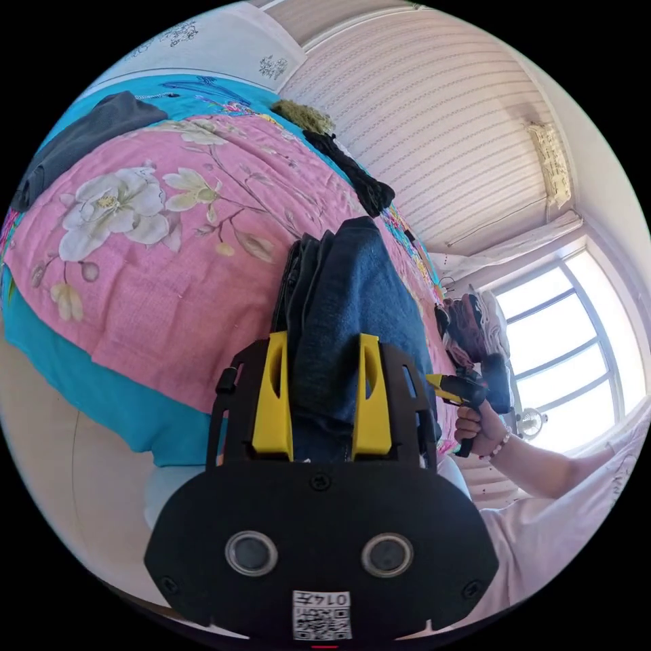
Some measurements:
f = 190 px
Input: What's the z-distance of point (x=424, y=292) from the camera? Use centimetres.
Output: About 76.4 centimetres
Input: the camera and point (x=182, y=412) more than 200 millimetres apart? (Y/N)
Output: N
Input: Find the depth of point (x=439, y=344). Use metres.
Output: About 0.668 metres
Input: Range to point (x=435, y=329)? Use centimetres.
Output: About 72.5 centimetres
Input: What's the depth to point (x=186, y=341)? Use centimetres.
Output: About 11.4 centimetres
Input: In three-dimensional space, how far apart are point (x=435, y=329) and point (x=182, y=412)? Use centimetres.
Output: About 83.3 centimetres
